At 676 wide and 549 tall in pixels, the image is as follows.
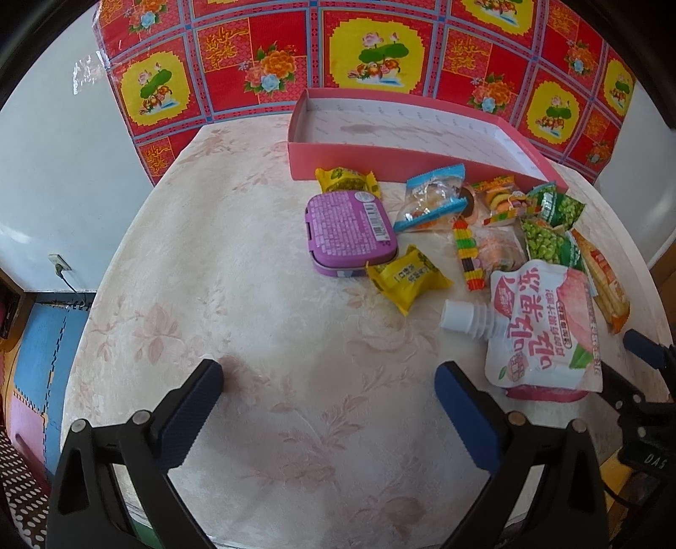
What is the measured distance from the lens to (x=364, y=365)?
0.12 meters

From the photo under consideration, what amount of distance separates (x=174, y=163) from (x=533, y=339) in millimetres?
325

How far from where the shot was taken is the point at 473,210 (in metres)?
0.17

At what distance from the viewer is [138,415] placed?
0.201 ft

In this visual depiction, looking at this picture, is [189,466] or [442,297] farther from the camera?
[442,297]

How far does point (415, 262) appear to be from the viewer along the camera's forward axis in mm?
126

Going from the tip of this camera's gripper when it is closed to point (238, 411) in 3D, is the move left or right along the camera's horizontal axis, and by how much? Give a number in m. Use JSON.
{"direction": "left", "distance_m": 0.040}

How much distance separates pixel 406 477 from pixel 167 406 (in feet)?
0.33

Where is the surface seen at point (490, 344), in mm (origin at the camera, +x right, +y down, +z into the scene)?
(82, 29, 110)

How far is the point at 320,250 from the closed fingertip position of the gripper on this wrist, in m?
0.05

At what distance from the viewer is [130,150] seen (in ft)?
0.94

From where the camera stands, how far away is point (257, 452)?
0.09 m

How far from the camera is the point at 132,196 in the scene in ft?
1.21

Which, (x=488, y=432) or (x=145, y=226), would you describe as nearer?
(x=488, y=432)

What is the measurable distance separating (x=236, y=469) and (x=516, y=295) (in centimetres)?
16.0

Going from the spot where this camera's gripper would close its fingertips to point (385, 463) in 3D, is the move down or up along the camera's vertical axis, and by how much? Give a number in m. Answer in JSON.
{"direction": "down", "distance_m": 0.041}

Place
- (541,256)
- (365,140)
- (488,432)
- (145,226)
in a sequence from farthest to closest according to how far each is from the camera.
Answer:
(365,140) > (145,226) > (541,256) > (488,432)

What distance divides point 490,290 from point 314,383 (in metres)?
0.11

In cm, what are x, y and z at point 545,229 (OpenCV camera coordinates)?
(15.2, -4.1, 13.0)

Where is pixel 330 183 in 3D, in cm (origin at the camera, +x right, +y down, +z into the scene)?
(0.2, -7.1, 16.7)

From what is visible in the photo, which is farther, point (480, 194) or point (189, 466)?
point (480, 194)

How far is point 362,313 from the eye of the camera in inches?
5.08

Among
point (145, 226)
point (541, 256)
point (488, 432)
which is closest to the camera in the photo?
point (488, 432)

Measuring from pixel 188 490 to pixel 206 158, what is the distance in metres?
0.27

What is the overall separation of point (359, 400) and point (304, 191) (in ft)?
0.47

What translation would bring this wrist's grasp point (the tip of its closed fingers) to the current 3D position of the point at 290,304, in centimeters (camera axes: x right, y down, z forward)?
(-1.9, -2.6, 0.1)

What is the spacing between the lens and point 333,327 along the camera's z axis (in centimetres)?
12.5
